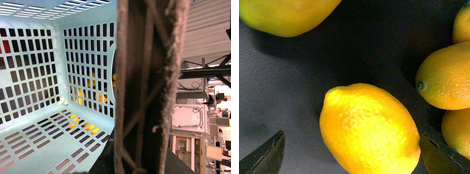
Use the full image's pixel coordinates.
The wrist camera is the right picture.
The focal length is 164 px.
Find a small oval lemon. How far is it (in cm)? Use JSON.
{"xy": [369, 132], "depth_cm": 9.4}
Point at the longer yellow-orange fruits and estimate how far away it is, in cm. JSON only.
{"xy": [447, 76], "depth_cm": 13.3}
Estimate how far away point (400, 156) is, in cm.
9.7
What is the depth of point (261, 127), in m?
0.125
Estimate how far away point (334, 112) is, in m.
0.102
